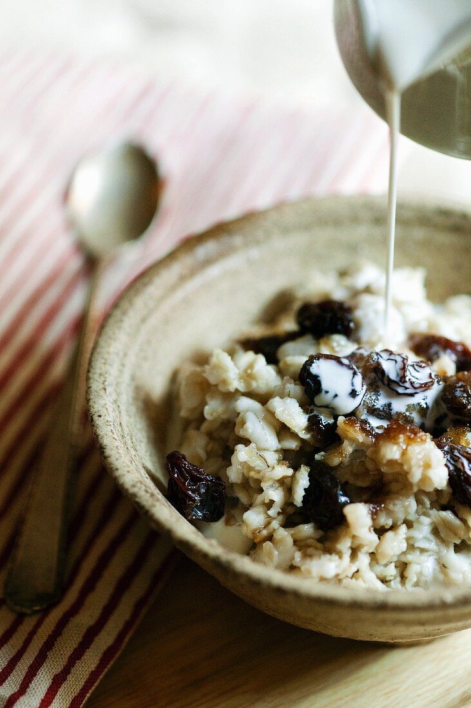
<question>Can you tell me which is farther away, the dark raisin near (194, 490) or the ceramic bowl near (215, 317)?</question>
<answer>The ceramic bowl</answer>
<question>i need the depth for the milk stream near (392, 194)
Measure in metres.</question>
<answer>0.273 m</answer>
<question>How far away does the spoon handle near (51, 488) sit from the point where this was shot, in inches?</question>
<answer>11.5 in</answer>
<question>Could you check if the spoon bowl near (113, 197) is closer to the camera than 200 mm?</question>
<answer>No</answer>
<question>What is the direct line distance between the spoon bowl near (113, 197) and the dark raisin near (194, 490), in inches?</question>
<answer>5.7 in</answer>
